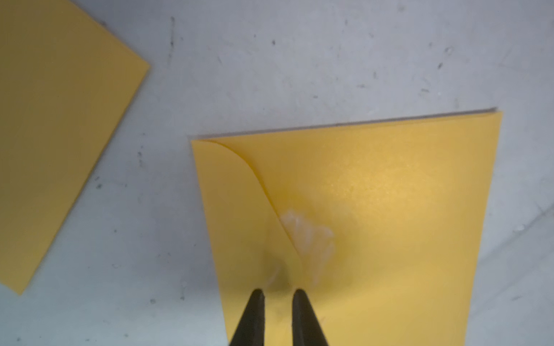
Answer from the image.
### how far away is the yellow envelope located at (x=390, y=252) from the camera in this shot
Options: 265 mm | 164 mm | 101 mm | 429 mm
101 mm

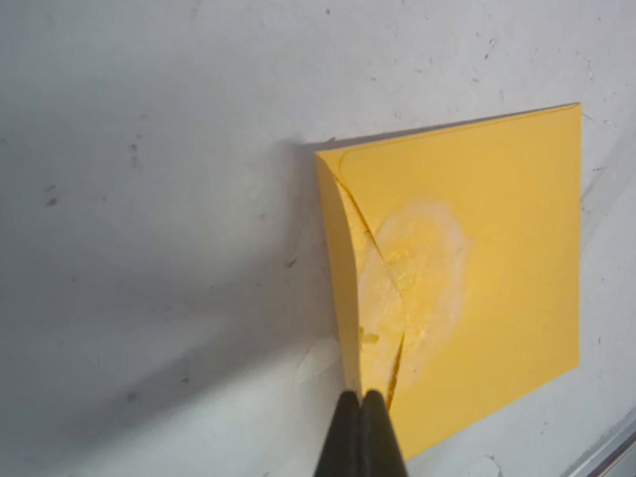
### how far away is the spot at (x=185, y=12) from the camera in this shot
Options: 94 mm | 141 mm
94 mm

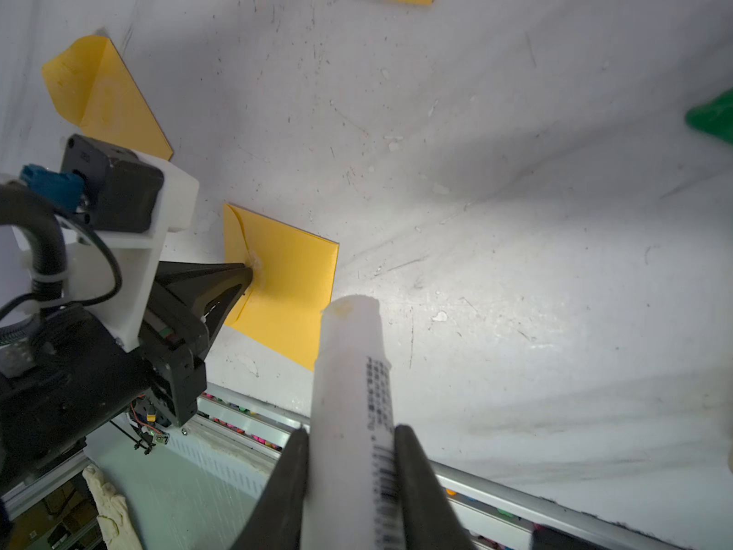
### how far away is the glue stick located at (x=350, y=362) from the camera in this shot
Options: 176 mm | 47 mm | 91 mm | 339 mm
91 mm

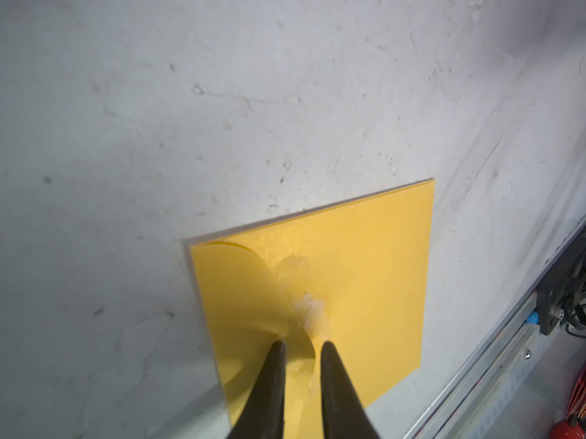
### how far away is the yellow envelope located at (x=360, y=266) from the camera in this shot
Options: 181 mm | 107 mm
107 mm

